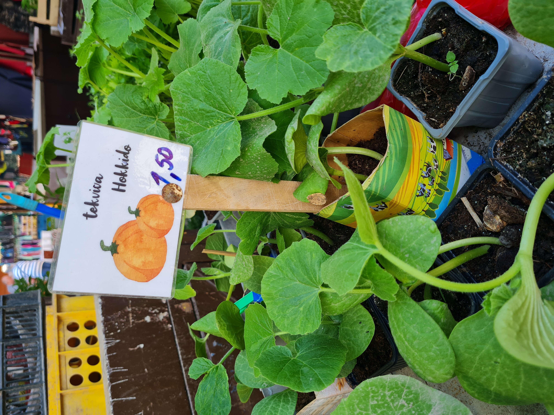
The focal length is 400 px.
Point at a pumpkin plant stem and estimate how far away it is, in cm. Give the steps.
Location: (279, 107)
Endpoints: (237, 119), (322, 89)
Size in pixels = √((322 - 237)² + (119 - 89)²) = 90 px
Real size ≈ 7.2 cm
Depth = focal length · real size / size in pixels = 400 · 7.2 / 90 = 32.0 cm
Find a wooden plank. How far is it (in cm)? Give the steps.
Location: (249, 195)
Endpoints: (186, 192), (345, 193)
Size in pixels = √((345 - 186)² + (193 - 192)²) = 159 px
Real size ≈ 12.7 cm
Depth = focal length · real size / size in pixels = 400 · 12.7 / 159 = 31.9 cm
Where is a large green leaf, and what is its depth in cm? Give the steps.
Location: (209, 114)
Endpoints: (206, 57), (212, 172)
Size in pixels = √((212 - 206)² + (172 - 57)²) = 115 px
Real size ≈ 9.3 cm
Depth = focal length · real size / size in pixels = 400 · 9.3 / 115 = 32.3 cm
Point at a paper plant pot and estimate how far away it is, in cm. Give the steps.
Location: (401, 168)
Endpoints: (329, 165), (480, 164)
Size in pixels = √((480 - 329)² + (165 - 164)²) = 151 px
Real size ≈ 11.7 cm
Depth = focal length · real size / size in pixels = 400 · 11.7 / 151 = 31.0 cm
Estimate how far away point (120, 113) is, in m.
0.43
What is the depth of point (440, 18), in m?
0.32
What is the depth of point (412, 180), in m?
0.30
